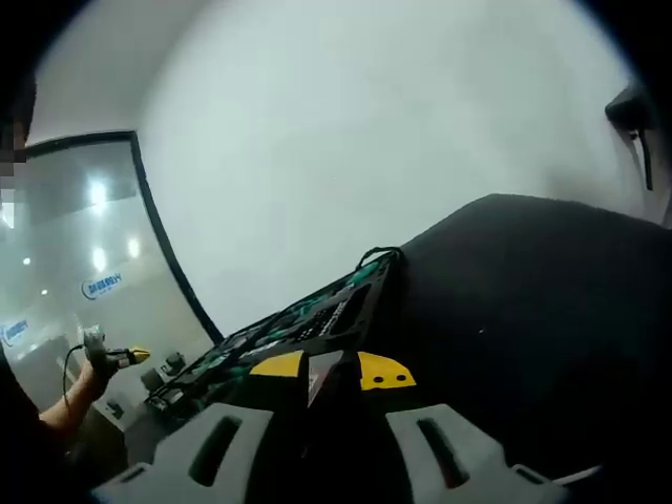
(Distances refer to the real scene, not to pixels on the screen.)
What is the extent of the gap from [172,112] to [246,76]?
21.34 inches

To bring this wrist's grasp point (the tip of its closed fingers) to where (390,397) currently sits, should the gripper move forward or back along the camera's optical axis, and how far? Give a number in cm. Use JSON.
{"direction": "back", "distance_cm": 5.7}

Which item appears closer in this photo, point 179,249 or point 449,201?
point 449,201

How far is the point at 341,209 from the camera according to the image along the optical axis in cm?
58.9

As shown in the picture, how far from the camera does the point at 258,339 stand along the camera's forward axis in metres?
0.330

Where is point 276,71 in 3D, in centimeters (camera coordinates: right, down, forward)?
(-18.8, -58.3, 52.2)

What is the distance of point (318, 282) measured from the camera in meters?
0.681

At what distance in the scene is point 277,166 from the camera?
2.026 ft

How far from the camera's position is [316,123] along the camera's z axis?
0.540 m

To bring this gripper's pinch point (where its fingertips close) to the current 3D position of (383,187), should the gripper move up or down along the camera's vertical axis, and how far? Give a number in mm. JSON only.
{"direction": "up", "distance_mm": 219}

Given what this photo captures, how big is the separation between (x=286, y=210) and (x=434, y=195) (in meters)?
0.421

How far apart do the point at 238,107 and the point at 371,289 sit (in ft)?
2.488

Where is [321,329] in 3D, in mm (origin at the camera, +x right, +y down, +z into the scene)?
(-13, 77, 212)

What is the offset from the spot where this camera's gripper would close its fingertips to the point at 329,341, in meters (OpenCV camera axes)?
(-0.016, 0.018, 0.044)

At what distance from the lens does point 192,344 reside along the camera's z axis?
2.845 feet

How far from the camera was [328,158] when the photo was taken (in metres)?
0.559

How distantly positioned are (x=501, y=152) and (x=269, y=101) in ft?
2.246

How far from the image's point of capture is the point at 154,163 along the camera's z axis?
863mm

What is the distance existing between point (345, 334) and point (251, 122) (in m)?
0.719

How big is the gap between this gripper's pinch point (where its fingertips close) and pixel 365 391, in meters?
0.051

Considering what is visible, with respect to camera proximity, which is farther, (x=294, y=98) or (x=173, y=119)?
(x=173, y=119)

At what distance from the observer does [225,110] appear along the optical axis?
0.626 meters

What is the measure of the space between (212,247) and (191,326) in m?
0.464

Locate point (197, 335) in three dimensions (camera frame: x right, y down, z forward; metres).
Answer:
(-0.697, 0.424, 0.916)

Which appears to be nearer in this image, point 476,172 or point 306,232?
point 476,172

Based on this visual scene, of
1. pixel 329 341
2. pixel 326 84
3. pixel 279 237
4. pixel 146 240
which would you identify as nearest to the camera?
pixel 329 341

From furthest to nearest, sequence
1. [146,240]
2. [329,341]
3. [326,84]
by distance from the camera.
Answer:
[146,240]
[326,84]
[329,341]
